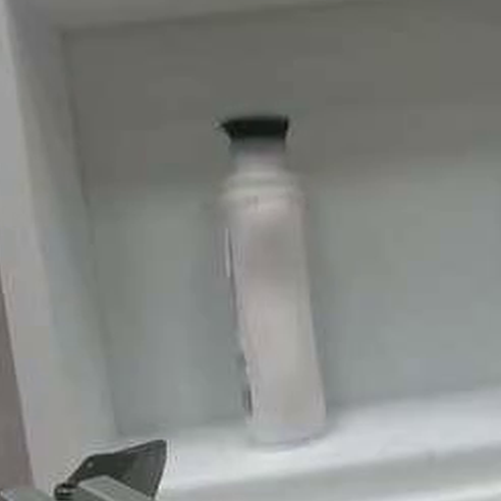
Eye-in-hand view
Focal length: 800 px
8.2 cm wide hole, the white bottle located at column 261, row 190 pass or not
yes
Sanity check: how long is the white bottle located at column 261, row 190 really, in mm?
roughly 145 mm
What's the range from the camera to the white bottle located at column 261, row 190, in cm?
roughly 34.7 cm
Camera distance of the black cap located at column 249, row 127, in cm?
roughly 35.1 cm
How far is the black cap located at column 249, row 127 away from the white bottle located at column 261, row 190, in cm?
roughly 2.9 cm
